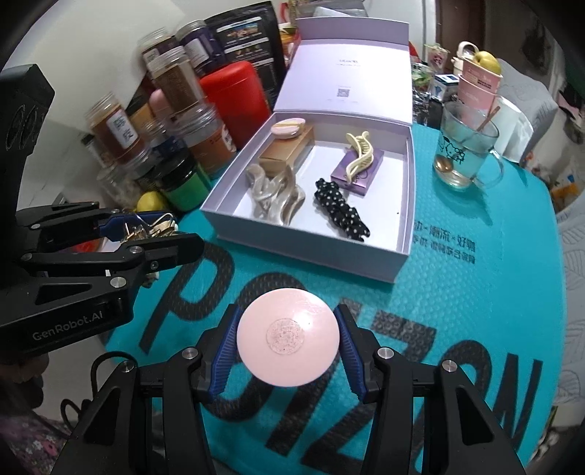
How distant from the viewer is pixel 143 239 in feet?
0.334

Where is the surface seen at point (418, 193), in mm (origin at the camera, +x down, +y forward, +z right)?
(-75, 262, 176)

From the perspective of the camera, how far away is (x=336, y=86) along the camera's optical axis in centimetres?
28.8

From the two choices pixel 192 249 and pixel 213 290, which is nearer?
pixel 192 249

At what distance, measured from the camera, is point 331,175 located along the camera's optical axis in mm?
279

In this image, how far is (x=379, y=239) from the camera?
239mm

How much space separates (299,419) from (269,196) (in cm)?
23.7

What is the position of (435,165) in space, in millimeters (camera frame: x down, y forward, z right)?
(-128, 271, 223)

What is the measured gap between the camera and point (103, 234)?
0.353 feet

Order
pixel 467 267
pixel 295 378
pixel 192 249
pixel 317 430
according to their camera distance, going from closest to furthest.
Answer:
pixel 295 378
pixel 192 249
pixel 317 430
pixel 467 267

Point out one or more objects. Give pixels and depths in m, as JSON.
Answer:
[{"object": "round pink compact", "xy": [288, 338], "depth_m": 0.098}, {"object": "teal mat", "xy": [475, 292], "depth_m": 0.185}]

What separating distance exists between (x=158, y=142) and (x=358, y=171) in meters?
0.314

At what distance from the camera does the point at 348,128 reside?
0.997 ft

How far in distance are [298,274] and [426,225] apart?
6.61 inches

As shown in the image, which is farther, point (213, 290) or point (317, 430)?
point (213, 290)

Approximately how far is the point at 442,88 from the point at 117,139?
27.85 inches

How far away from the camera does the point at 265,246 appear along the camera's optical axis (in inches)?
9.85

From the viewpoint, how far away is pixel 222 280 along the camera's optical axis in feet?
0.830
